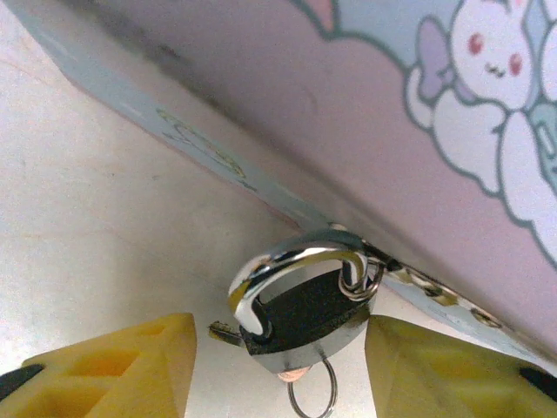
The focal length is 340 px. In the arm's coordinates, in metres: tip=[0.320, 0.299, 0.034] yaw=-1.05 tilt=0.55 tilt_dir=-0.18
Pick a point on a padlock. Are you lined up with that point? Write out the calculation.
Padlock: at (305, 316)
Where the gripper would land: (281, 331)
Gap right in the picture ≈ 0.001 m
Gap up in the picture ≈ 0.009 m
Picture right, in the arm's axes = (cos(yaw), sin(yaw)) = (cos(-1.05), sin(-1.05)) = (0.498, -0.867)
Picture up, in the arm's axes = (-sin(yaw), cos(yaw)) = (0.867, 0.498)
Move = gap right * picture right + gap up * picture up = 0.001 * (0.498, -0.867) + 0.009 * (0.867, 0.498) = (0.008, 0.004) m
Target = tip + move = (0.320, 0.299) + (0.008, 0.004) = (0.328, 0.303) m
Length of the move = sqrt(0.008^2 + 0.004^2) = 0.009 m
Lined up (within 0.02 m)? 0.009 < 0.02, so yes
